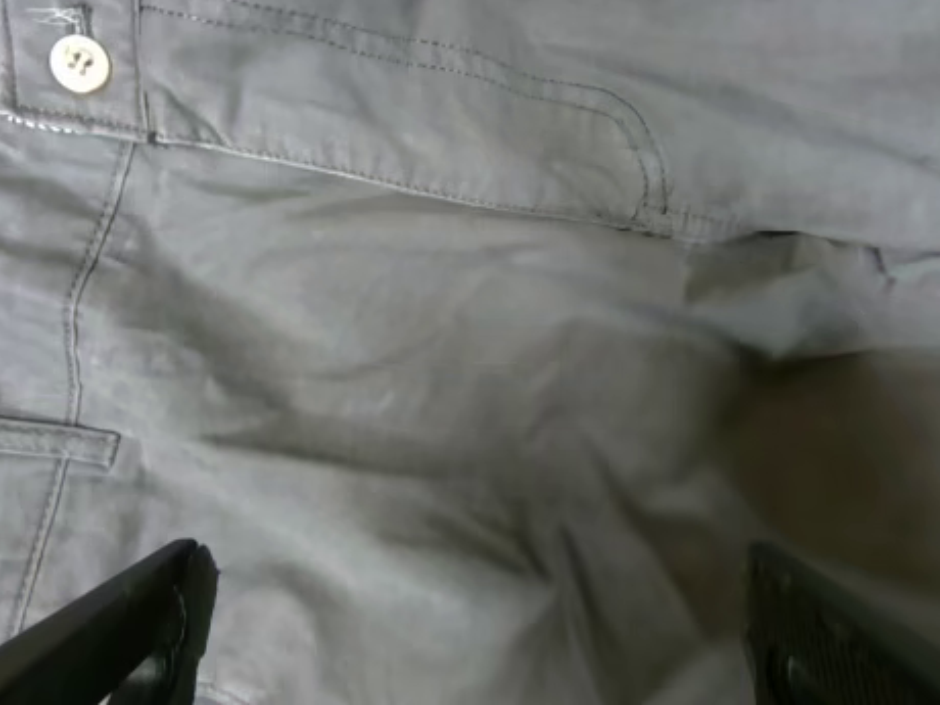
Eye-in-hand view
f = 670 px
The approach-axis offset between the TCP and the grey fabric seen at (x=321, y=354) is 0.127m.
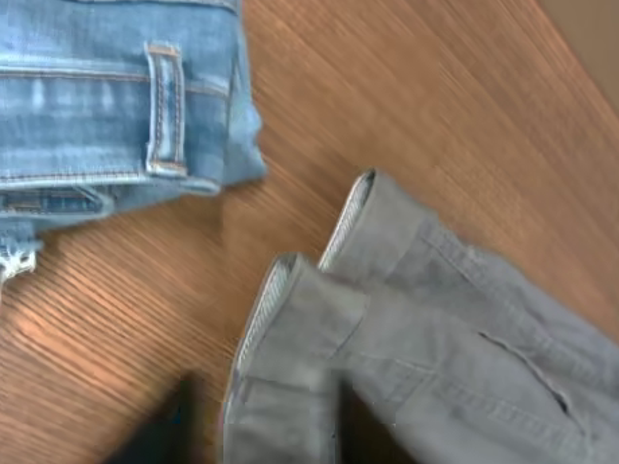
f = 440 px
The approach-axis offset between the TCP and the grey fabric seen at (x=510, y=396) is 0.149m.
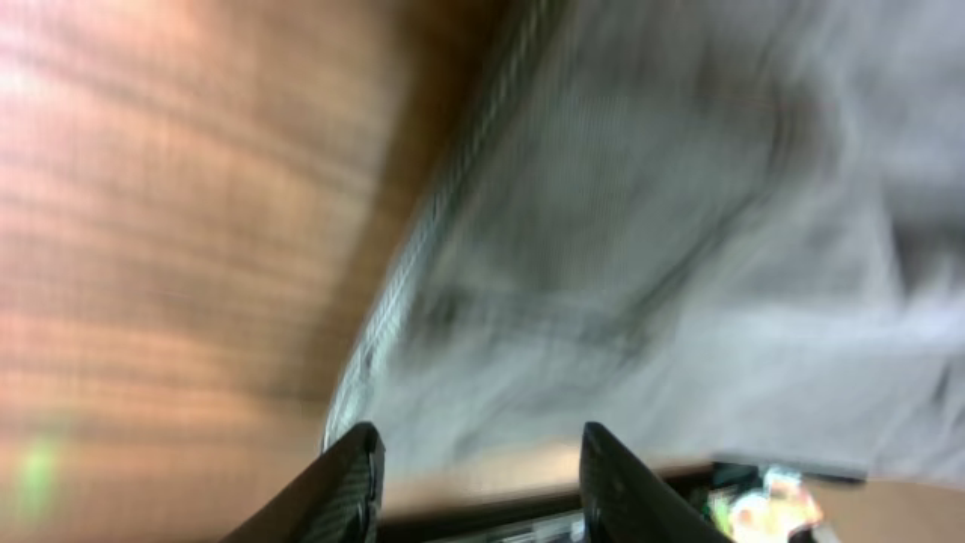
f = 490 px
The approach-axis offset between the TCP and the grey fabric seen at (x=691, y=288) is 0.060m.
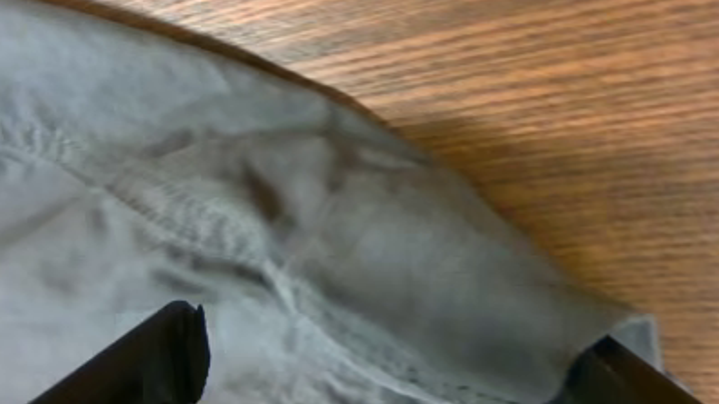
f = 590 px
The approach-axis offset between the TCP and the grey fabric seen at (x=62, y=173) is 0.083m.
